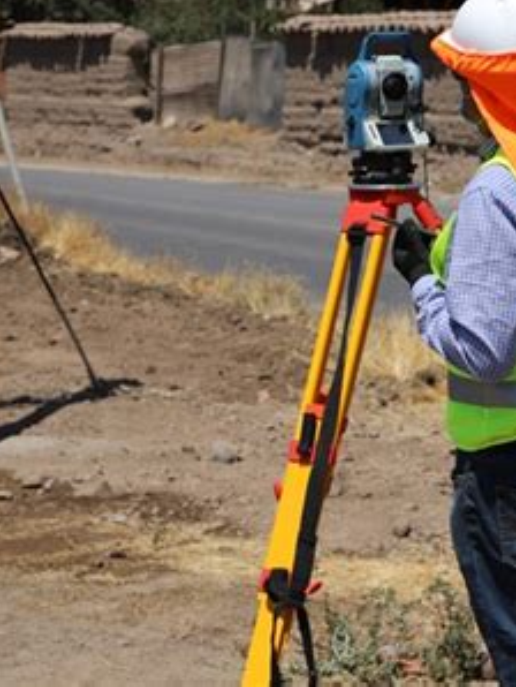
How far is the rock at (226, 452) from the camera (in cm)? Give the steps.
Opposite edges: (209, 451), (243, 457)
True size: about 13.7 cm
Apparent size = sqrt((243 - 209)^2 + (457 - 451)^2) = 35 px
Focal length: about 2930 px
Distance from the camera = focal length * true size / apparent size = 2930 * 13.7 / 35 = 1146.9 cm
